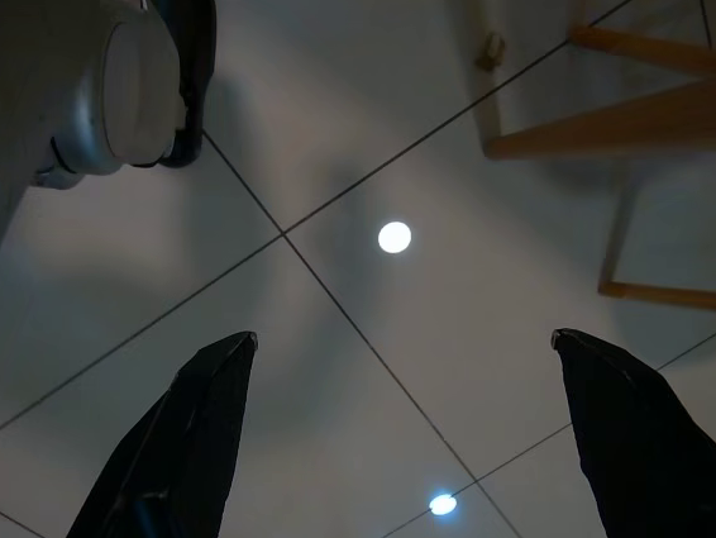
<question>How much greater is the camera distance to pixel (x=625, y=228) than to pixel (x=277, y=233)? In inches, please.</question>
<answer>5.7 inches</answer>
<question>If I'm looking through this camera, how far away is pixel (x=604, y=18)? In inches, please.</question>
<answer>24.5 inches</answer>
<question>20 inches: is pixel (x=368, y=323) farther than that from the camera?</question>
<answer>yes</answer>
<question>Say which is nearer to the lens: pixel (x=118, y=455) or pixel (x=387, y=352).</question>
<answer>pixel (x=118, y=455)</answer>
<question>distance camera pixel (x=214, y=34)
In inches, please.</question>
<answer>21.4 inches</answer>
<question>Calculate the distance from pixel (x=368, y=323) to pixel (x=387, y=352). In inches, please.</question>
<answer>2.5 inches</answer>
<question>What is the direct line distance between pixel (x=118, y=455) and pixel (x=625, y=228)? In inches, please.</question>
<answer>34.6 inches</answer>
